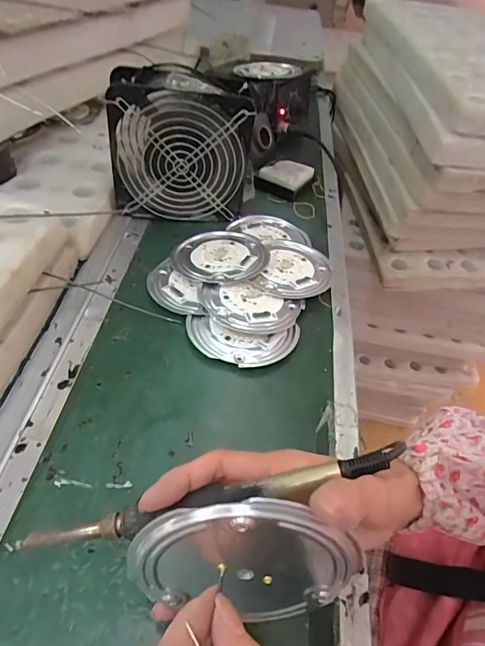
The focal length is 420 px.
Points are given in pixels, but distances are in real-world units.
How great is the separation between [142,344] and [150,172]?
0.682 ft

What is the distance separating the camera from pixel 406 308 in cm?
87.8

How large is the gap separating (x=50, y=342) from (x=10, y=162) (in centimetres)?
27.0

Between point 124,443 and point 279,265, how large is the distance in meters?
0.246

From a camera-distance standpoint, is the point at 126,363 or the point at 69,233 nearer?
the point at 126,363

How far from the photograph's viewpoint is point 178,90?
41.1 cm

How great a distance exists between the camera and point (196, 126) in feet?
1.416

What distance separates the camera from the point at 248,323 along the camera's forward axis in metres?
0.396

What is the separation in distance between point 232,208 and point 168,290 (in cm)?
15.3

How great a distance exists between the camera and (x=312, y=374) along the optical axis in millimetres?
376

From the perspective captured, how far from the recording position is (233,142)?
1.473 feet

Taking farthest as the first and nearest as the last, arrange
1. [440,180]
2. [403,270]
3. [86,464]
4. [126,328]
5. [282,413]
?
[403,270] → [440,180] → [126,328] → [282,413] → [86,464]

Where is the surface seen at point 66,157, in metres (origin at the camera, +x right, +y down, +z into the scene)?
(-0.227, -0.214, 0.538)

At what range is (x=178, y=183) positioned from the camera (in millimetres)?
477

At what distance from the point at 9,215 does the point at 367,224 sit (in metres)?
0.634

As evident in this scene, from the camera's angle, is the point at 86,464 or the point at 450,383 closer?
the point at 86,464

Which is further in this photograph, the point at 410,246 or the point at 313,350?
the point at 410,246

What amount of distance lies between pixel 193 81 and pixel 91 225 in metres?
0.183

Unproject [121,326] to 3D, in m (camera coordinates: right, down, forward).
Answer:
(-0.115, 0.003, 0.396)

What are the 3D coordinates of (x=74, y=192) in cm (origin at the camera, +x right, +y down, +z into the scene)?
(-20.1, -15.6, 49.5)

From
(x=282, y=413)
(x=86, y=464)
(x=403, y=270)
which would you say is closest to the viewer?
(x=86, y=464)

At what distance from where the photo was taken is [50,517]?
276 millimetres

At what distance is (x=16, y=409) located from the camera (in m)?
0.326
